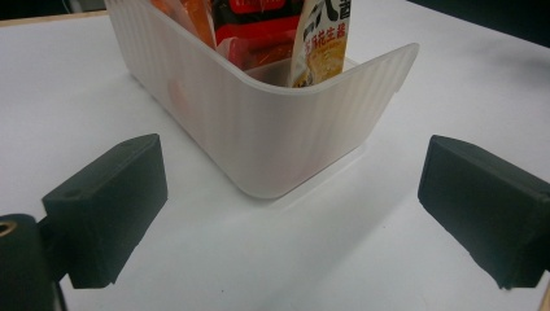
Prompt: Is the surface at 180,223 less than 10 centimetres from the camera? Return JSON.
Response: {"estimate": false}

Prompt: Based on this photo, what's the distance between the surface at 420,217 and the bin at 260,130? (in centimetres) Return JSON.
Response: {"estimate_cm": 13.5}

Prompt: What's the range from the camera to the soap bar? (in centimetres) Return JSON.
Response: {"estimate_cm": null}

